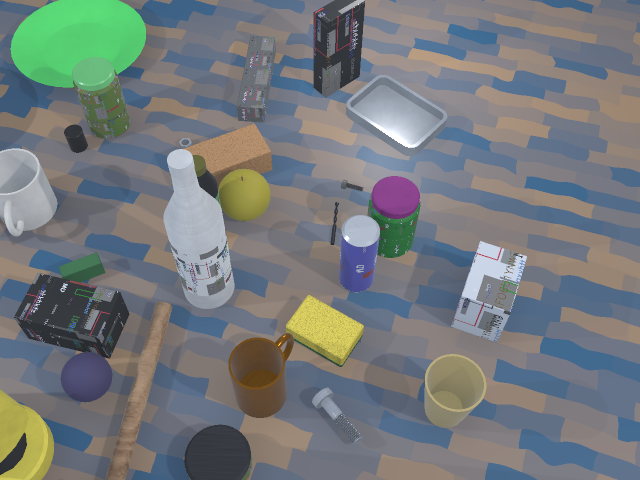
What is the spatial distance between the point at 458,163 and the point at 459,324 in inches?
12.29

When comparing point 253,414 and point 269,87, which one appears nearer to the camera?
point 253,414

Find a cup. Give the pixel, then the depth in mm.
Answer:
(452, 389), 1028 mm

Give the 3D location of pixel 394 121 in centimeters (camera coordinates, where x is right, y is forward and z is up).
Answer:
(13.0, 131.0, 20.7)

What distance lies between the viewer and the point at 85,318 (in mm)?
1021

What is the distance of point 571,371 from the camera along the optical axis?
1.06m

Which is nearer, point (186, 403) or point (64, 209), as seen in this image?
point (186, 403)

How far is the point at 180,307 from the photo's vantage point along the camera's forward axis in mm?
1108

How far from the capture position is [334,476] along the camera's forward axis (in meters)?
0.97

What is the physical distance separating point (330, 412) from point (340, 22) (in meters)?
0.63

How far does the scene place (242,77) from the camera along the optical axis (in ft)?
4.32

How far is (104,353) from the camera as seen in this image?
1049 mm

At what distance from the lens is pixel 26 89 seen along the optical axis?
134.7 centimetres

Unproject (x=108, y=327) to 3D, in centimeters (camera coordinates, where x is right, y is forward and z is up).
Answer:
(-29.1, 103.1, -12.0)

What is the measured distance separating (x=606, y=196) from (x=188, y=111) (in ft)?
2.38

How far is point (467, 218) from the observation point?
47.29 inches

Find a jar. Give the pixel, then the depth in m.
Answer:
(101, 97), 1.198 m

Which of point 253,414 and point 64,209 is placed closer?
point 253,414

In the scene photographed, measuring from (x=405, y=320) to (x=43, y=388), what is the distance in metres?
0.52
